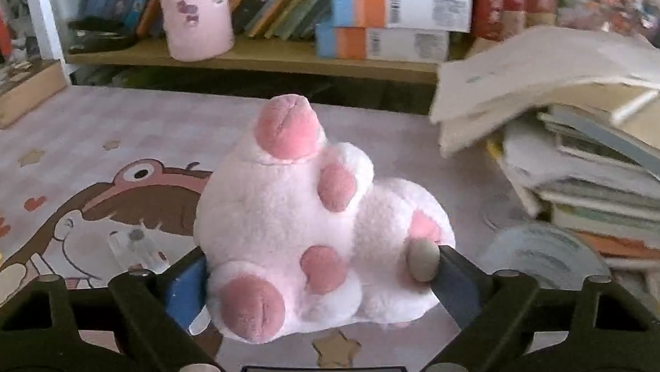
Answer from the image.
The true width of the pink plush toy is 3.1 in.
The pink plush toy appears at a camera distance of 4.7 in.
